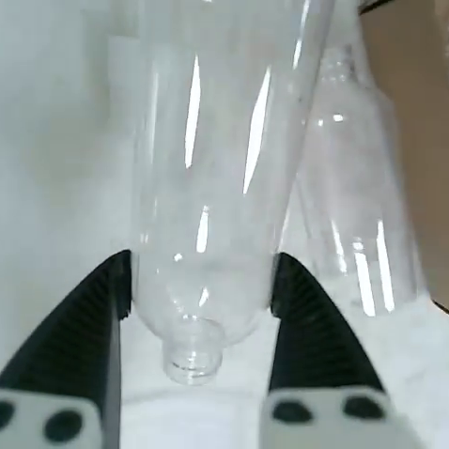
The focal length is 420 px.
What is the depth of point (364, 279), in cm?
21.9
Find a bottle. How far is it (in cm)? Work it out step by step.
Pixel: (362, 246)
Edges: (300, 192), (397, 173)
Size in pixels = √((397 - 300)² + (192 - 173)²) = 99 px
Actual size ≈ 4.6 cm
Distance from the camera = focal length × actual size / size in pixels = 420 × 4.6 / 99 = 19.5 cm
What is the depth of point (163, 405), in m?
0.225
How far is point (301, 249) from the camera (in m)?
0.212
